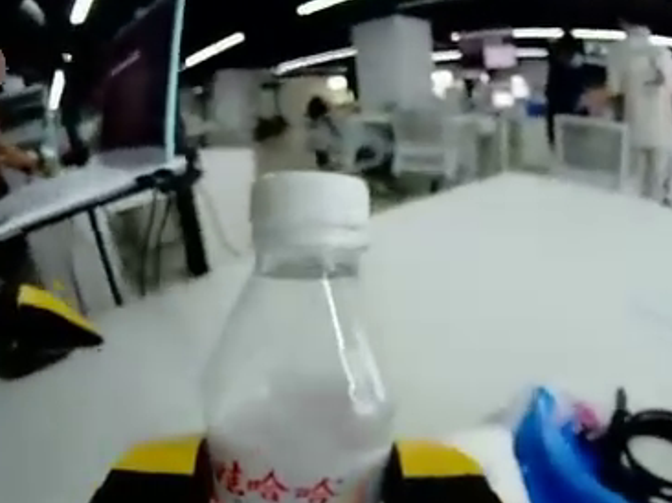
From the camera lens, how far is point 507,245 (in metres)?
0.52

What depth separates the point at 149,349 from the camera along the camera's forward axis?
1.079 feet

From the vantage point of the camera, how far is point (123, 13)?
3.32 m

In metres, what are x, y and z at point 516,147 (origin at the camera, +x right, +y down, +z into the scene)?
(2.345, -1.335, 4.522)

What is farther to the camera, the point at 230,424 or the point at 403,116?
the point at 403,116

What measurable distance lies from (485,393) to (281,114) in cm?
543.7

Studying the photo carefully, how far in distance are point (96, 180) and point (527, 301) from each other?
527mm

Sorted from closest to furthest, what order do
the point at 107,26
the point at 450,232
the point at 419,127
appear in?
the point at 450,232 < the point at 419,127 < the point at 107,26

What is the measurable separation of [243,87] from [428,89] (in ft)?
8.54

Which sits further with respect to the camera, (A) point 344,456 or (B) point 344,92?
(B) point 344,92

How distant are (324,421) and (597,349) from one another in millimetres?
308

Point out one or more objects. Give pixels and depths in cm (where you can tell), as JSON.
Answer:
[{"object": "water bottle", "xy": [298, 408]}, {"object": "coiled black cable", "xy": [669, 463]}, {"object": "blue packet", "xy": [577, 470], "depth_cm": 15.1}]

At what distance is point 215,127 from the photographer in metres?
5.25

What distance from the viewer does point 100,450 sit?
20.7 centimetres

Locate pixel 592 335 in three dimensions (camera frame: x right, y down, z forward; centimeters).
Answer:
(24.1, 7.3, 30.1)

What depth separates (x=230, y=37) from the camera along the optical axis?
16.101ft

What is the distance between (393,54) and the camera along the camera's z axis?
4.84 metres

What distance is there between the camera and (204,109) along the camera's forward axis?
5.17 meters
